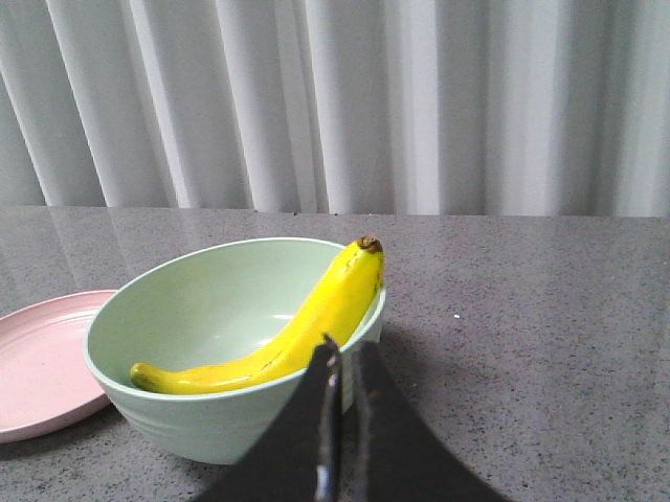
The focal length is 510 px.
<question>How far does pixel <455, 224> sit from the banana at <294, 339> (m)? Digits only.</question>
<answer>0.381</answer>
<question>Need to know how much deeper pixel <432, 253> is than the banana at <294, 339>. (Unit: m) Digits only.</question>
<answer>0.252</answer>
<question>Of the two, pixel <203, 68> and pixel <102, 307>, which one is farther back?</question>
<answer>pixel <203, 68></answer>
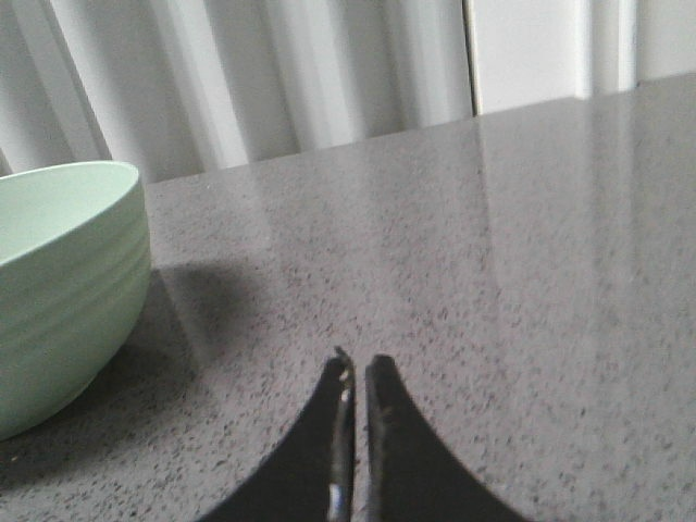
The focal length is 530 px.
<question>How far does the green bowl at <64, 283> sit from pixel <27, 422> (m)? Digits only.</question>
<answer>0.075</answer>
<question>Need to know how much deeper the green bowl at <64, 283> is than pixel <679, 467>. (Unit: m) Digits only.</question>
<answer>0.040</answer>
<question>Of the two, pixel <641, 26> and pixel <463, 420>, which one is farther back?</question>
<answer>pixel <641, 26></answer>
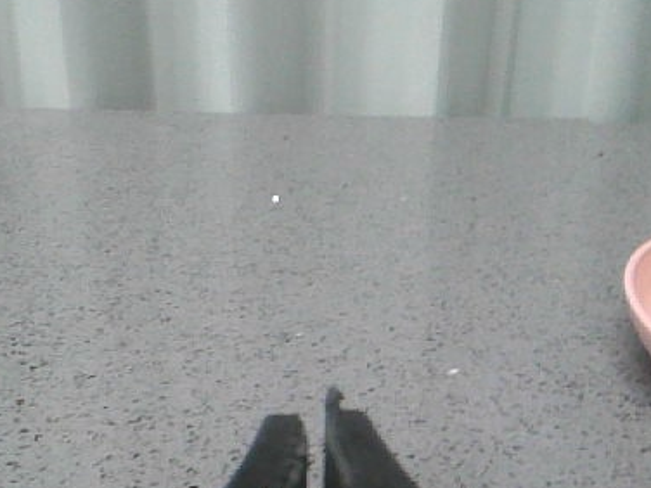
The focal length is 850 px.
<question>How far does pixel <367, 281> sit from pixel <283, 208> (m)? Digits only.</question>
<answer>0.106</answer>
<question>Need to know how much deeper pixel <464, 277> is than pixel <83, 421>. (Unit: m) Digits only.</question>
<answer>0.116</answer>
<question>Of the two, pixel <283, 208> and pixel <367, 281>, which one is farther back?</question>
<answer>pixel <283, 208></answer>
